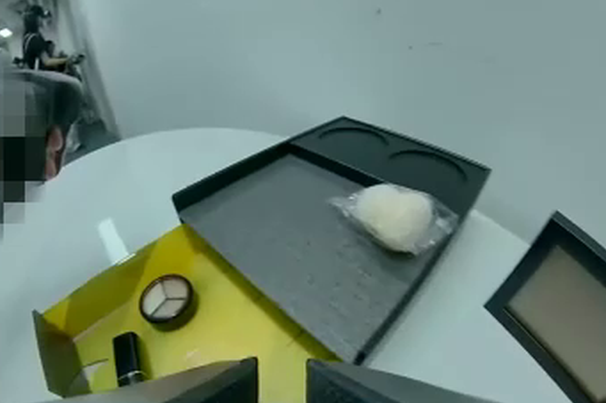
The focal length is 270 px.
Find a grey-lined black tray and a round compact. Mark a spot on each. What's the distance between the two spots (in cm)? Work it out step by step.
Grey-lined black tray: at (263, 210), depth ≈ 23.1 cm
Round compact: at (169, 299), depth ≈ 21.6 cm
Difference in the image plane ≈ 11.1 cm
Depth difference = 23.1 - 21.6 = 1.5 cm
Total distance = √(difference in the image plane² + depth difference²) = √(11.1² + 1.5²) = 11.2 cm
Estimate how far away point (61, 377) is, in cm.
14.6
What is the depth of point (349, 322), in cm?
15.0
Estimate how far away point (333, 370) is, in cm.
9.6
